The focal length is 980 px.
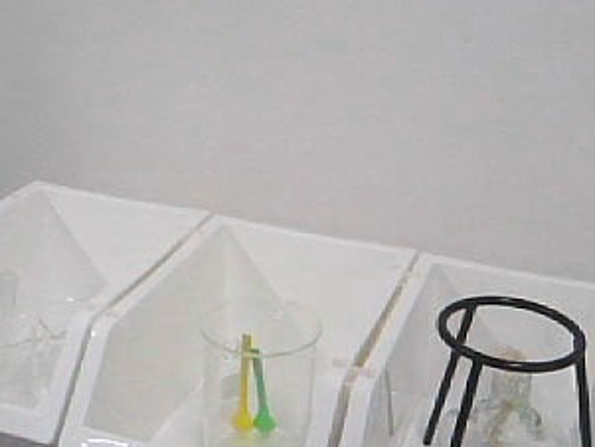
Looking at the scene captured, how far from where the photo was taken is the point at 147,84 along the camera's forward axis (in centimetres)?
79.2

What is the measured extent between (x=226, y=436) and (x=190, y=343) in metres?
0.078

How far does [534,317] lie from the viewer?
23.78 inches

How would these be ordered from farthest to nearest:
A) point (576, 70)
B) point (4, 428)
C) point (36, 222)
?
point (36, 222) → point (576, 70) → point (4, 428)

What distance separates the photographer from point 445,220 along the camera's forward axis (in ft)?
2.453

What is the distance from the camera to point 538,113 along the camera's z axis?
0.699 meters

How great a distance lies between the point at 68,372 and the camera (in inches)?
22.42

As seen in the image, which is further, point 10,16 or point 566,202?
point 10,16

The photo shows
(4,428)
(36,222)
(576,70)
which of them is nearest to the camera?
(4,428)

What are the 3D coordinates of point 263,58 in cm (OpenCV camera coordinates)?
(-2.6, -12.5, 75.1)

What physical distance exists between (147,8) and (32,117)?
15.2 cm

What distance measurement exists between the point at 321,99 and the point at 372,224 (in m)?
0.105

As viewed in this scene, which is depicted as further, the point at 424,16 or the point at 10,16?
the point at 10,16

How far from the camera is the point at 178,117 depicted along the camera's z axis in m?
0.792

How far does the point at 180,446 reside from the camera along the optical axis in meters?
0.648

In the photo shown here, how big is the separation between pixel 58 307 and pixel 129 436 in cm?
18.2

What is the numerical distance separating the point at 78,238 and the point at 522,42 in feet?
1.210

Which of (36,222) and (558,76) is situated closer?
(558,76)

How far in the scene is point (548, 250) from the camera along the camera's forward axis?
729 millimetres

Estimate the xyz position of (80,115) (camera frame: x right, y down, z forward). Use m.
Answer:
(-0.183, -0.090, 0.823)

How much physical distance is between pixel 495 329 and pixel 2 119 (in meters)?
0.474

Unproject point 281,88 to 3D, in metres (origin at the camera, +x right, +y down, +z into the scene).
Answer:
(-0.012, -0.103, 0.754)

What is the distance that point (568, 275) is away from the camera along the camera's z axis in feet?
2.399
